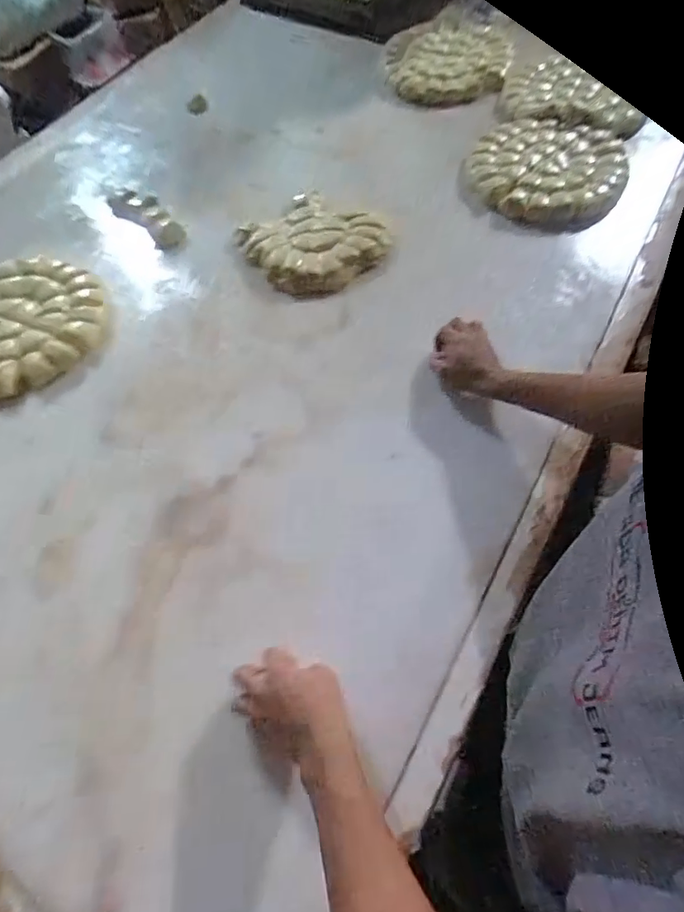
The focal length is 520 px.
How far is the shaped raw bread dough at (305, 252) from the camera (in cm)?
86.0
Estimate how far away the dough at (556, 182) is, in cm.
92.8
